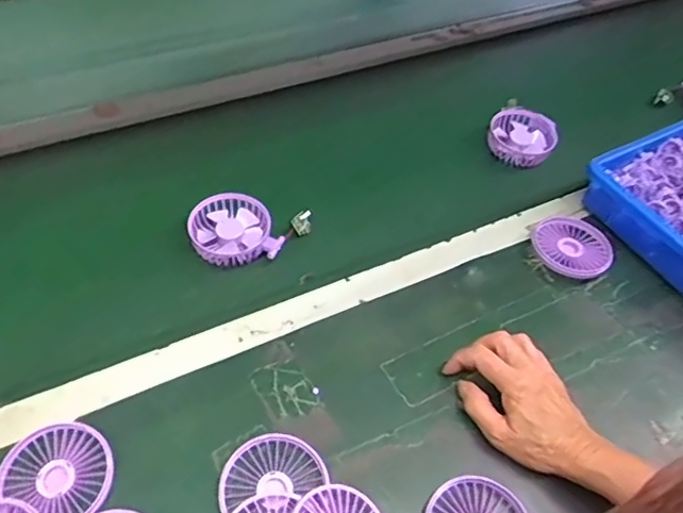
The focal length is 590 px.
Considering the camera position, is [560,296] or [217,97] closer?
[560,296]

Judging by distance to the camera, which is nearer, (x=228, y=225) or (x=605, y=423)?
(x=605, y=423)

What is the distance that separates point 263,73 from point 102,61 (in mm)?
264

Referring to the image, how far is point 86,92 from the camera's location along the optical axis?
0.910m

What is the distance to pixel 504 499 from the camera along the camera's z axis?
51.4 centimetres

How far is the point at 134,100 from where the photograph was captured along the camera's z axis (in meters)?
0.797

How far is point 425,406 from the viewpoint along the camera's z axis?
1.807ft

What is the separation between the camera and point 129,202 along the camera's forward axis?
2.740 ft

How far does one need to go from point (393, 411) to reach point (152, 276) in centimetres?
48.6

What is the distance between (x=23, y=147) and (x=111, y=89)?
0.208 meters

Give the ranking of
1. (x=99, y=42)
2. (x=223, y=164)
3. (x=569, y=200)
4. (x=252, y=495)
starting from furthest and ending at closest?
(x=99, y=42)
(x=223, y=164)
(x=569, y=200)
(x=252, y=495)

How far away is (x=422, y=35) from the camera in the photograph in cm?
96.4

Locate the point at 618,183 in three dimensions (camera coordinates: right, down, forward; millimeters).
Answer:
(317, -83, 680)

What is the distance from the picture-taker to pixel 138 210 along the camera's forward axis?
0.842 metres

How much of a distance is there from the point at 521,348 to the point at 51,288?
2.148ft

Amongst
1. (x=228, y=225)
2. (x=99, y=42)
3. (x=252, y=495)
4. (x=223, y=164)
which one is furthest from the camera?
(x=99, y=42)

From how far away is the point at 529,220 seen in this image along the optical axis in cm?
71.2

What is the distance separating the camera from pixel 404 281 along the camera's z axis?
2.132 feet

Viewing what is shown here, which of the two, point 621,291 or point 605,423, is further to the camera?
point 621,291

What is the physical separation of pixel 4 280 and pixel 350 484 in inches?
23.44

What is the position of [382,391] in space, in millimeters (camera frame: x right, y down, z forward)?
(38, 126, 558)

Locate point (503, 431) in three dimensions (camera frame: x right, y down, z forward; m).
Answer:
(0.142, 0.153, 0.520)

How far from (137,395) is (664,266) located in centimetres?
57.5
